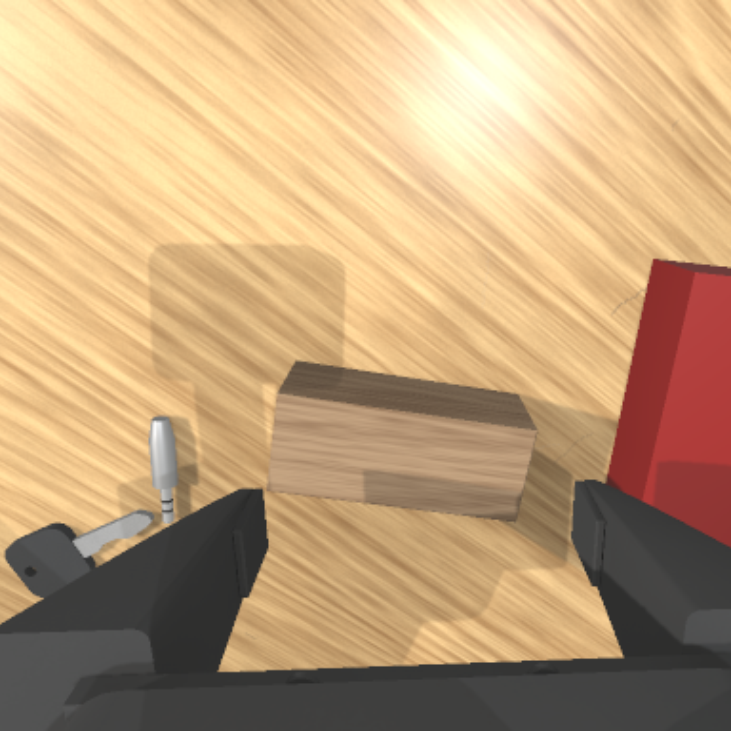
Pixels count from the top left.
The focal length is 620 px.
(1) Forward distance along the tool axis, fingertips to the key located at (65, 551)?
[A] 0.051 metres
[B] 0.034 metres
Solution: A
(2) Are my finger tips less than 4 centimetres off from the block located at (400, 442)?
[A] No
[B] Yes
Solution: B
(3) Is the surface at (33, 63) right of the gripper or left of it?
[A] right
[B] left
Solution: B
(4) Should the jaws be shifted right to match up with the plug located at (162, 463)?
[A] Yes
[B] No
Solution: B
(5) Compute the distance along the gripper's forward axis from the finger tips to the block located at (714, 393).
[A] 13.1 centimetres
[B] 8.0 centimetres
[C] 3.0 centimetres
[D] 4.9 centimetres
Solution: C
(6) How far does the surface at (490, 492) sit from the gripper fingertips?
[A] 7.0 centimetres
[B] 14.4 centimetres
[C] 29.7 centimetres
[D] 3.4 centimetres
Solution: D
